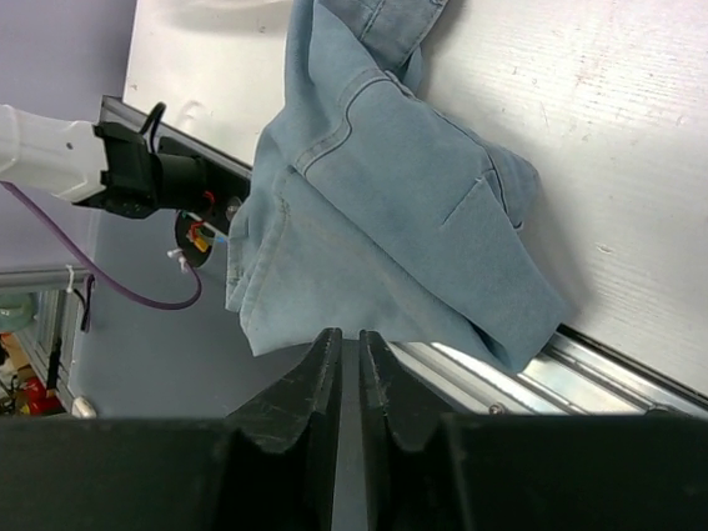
* **the spot at (x=471, y=275) camera depth:** 30 cm
* **direct distance the spot at (x=572, y=41)–the spot at (x=91, y=131):** 41 cm
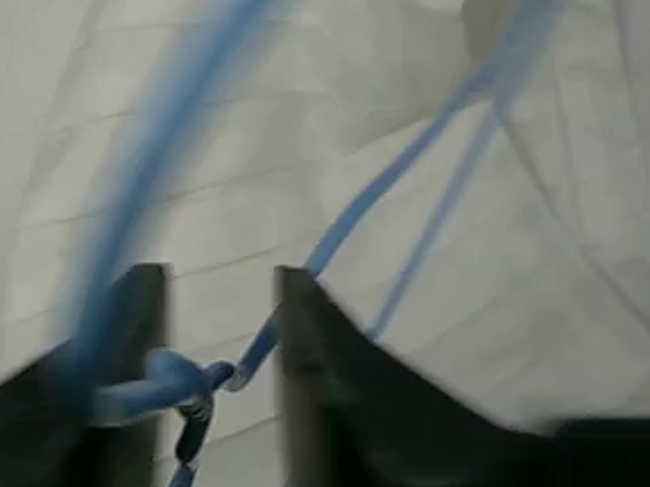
* **the spot at (x=472, y=125) camera depth:** 49 cm
* **direct distance the spot at (x=304, y=3)–the spot at (x=472, y=125):** 11 cm
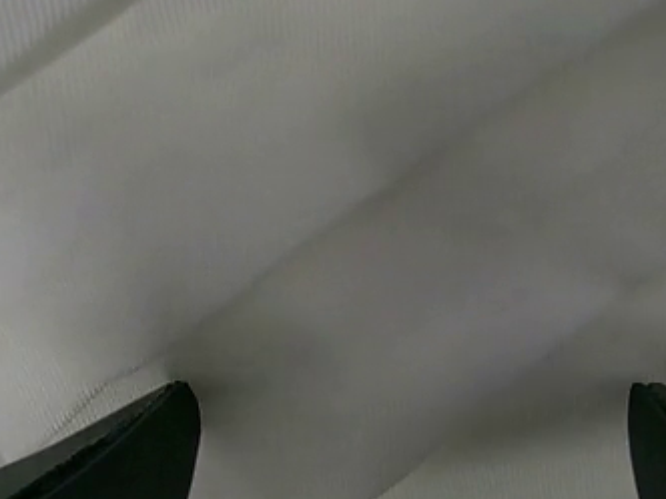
* **the spot at (x=534, y=175) camera depth:** 15 cm
* **direct distance the spot at (x=588, y=19)–the spot at (x=534, y=175):** 3 cm
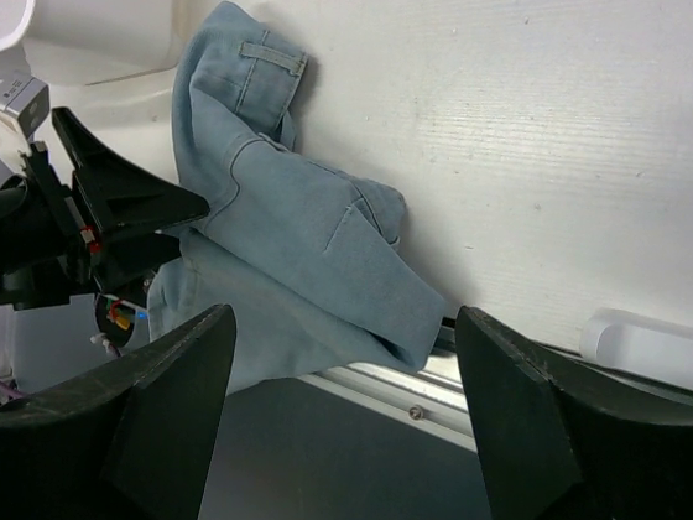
* **the spot at (x=121, y=71) camera depth:** 54 cm
* **direct distance the spot at (x=556, y=76)–the spot at (x=198, y=232):** 31 cm
